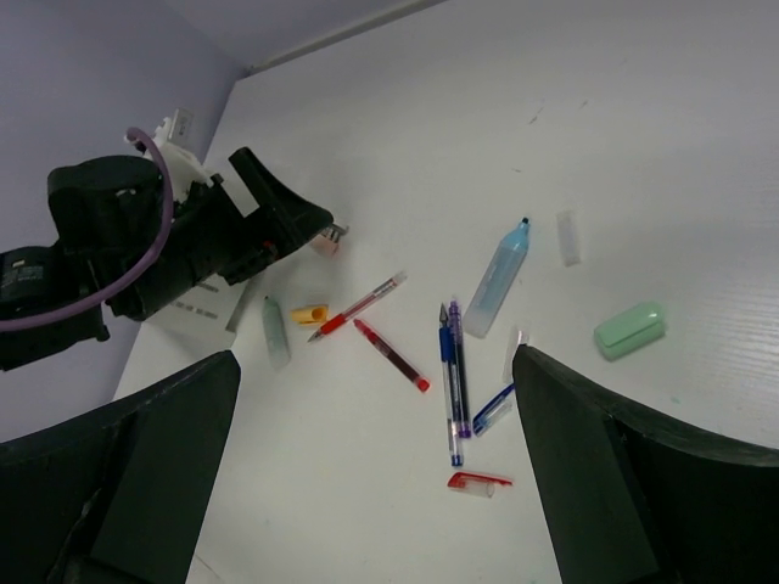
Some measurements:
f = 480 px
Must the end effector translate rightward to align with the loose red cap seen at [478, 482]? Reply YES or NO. YES
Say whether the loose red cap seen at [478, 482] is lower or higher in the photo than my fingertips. lower
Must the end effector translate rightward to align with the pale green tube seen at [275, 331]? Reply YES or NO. NO
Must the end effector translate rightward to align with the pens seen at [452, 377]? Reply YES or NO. YES
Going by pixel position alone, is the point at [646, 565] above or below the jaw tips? below
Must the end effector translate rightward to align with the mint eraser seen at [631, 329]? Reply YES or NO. YES
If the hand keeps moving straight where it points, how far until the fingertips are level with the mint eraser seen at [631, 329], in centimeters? approx. 10.0 cm
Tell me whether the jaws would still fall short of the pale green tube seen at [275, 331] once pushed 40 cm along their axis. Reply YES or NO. NO
